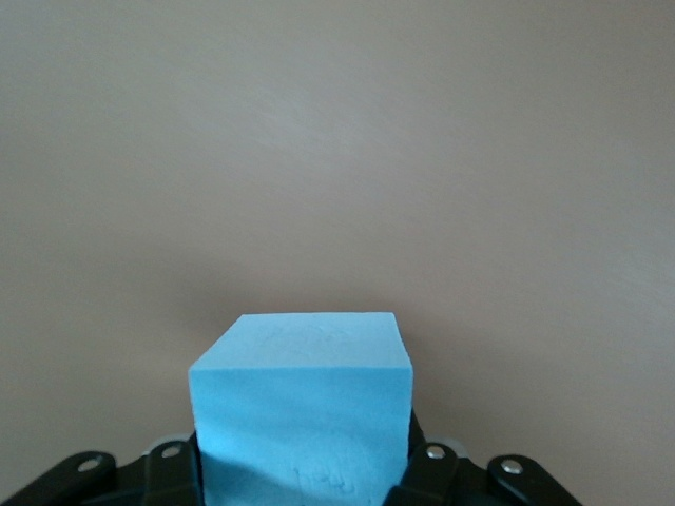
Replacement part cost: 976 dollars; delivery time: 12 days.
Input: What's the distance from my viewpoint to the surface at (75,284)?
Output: 25.8 centimeters
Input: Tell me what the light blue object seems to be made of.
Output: Foam
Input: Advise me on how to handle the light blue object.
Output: Hold it gently by its sides, as squeezing too hard could dent it.
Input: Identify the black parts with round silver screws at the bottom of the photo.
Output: Gripper fingers
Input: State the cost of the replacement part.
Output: 976 dollars
